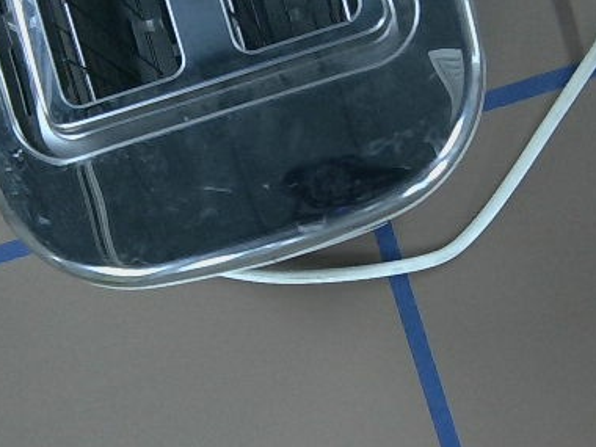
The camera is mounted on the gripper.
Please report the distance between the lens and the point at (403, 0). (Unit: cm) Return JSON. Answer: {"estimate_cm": 20.5}
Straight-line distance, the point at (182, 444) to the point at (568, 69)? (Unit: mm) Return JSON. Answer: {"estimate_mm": 284}
